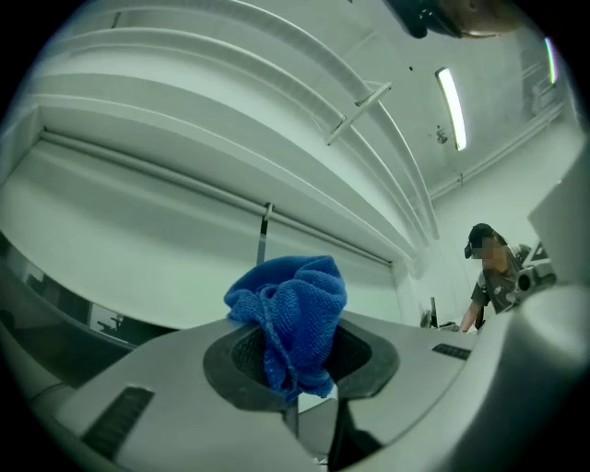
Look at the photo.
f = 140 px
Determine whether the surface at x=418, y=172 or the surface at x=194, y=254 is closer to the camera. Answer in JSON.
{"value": "surface at x=194, y=254"}
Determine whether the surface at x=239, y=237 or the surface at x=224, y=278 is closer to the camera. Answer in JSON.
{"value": "surface at x=224, y=278"}
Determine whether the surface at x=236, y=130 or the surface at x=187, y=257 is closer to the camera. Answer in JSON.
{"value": "surface at x=187, y=257"}
